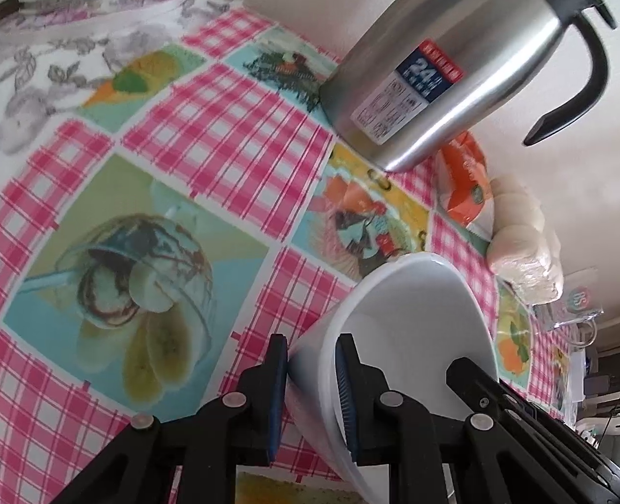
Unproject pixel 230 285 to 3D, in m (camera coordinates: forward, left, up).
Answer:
(0.156, 0.043, -0.018)

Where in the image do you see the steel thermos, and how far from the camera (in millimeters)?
[451,77], 167 millimeters

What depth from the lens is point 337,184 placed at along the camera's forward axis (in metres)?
0.222

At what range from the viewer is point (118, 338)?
11.7 centimetres

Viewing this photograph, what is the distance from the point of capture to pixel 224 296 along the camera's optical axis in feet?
0.498

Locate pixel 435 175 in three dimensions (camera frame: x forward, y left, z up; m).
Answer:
(0.301, -0.137, 0.084)

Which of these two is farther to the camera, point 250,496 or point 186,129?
point 186,129

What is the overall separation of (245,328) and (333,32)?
348mm

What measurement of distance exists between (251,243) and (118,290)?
0.079 metres

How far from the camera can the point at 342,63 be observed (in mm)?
229

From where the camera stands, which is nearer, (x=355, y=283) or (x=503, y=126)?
(x=355, y=283)

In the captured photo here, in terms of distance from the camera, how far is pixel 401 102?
0.199 m

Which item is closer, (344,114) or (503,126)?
(344,114)

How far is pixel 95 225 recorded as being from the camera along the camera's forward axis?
0.417 feet

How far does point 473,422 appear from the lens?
63 millimetres

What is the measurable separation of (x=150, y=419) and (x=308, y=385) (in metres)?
0.050

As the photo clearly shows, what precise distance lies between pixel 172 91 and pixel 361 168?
0.539ft

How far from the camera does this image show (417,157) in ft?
0.827
